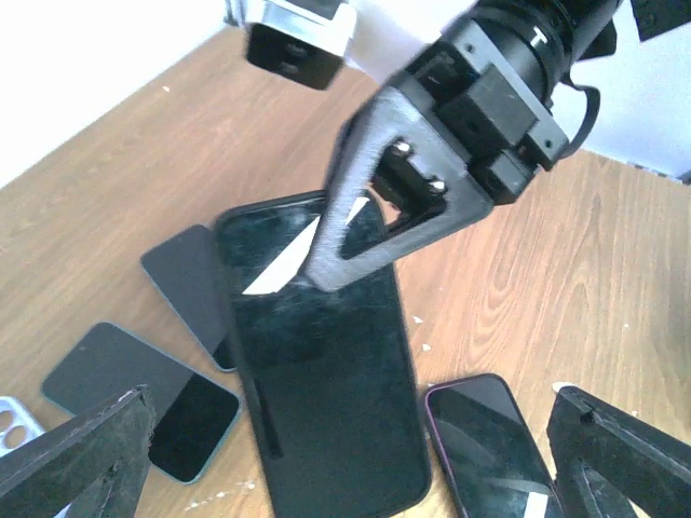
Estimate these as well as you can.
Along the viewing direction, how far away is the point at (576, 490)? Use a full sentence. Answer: The distance between the lens and the point at (576, 490) is 8.1 centimetres.
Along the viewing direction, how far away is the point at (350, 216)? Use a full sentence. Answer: The distance between the lens and the point at (350, 216) is 17.3 centimetres.
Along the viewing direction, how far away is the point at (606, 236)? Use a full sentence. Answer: The distance between the lens and the point at (606, 236) is 45.9 centimetres.
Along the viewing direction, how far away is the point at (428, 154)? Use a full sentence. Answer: The distance between the lens and the point at (428, 154) is 16.6 centimetres.
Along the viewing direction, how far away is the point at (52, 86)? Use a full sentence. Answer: The distance between the lens and the point at (52, 86) is 47.9 centimetres.
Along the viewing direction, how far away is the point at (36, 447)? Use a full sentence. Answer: The distance between the lens and the point at (36, 447) is 6.6 centimetres.
